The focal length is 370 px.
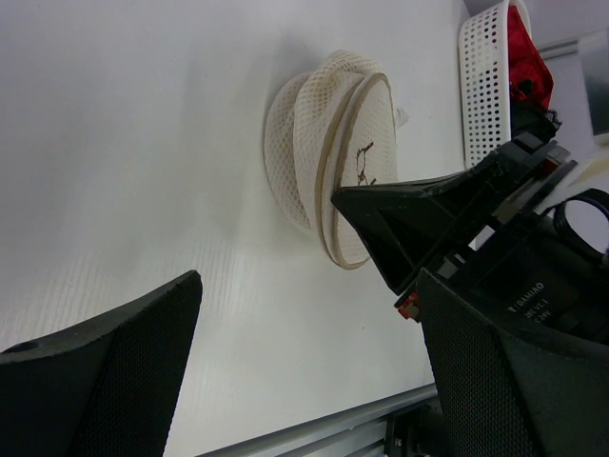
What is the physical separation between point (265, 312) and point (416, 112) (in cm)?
38.2

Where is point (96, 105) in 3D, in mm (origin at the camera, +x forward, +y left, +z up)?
(211, 122, 72)

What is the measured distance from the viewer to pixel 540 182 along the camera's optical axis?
0.161m

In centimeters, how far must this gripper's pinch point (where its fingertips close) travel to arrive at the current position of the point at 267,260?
17.4

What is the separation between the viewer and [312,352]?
37.1cm

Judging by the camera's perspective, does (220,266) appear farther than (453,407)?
Yes

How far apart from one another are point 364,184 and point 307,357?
17.7 cm

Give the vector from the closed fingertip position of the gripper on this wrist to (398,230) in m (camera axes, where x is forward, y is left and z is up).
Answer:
(0.067, -0.053, 0.018)

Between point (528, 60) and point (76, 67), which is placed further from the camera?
point (528, 60)

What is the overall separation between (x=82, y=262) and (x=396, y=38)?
460mm

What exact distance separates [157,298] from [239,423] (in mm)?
234

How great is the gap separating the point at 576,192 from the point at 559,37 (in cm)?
86.2

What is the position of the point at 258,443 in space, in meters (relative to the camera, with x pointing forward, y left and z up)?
(0.317, 0.044, -0.182)

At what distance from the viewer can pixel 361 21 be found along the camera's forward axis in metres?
0.424

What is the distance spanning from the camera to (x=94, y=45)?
210 mm

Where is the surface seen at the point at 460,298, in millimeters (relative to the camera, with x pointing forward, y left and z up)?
(108, -43, -20)

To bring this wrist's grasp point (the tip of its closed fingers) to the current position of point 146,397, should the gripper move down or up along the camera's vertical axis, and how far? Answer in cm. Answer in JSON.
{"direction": "down", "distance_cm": 2.7}

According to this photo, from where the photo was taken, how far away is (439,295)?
0.403ft

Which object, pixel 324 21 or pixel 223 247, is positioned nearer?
pixel 223 247

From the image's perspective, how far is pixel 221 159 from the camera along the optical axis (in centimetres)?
27.9

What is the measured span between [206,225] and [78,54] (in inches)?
5.00

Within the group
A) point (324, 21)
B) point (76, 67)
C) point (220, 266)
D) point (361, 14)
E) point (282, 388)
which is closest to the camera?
point (76, 67)

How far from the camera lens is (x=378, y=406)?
1.570 ft

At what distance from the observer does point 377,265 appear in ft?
0.756

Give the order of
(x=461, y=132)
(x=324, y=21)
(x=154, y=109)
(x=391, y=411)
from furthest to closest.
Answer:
(x=461, y=132) > (x=391, y=411) > (x=324, y=21) > (x=154, y=109)

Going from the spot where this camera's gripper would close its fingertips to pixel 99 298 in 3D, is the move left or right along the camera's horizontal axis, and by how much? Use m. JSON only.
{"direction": "left", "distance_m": 0.121}

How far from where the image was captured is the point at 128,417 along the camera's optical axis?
9.1 cm
